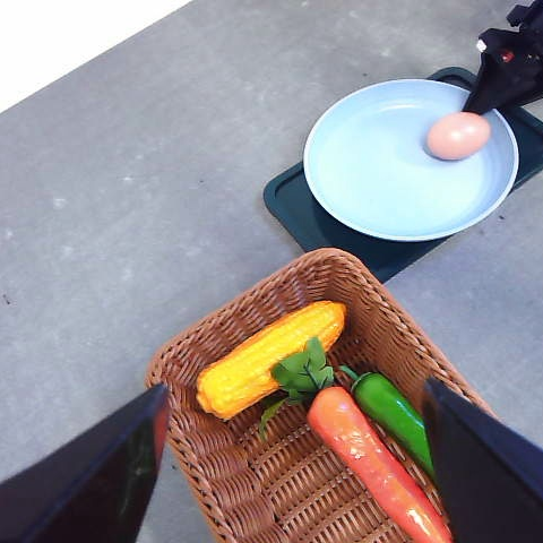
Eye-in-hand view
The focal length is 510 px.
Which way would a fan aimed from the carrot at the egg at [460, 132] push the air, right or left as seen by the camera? Right
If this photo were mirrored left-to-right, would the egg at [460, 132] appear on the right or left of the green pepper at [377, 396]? Left
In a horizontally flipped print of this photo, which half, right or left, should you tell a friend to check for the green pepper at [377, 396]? Left
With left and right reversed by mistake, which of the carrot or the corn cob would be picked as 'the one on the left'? The carrot
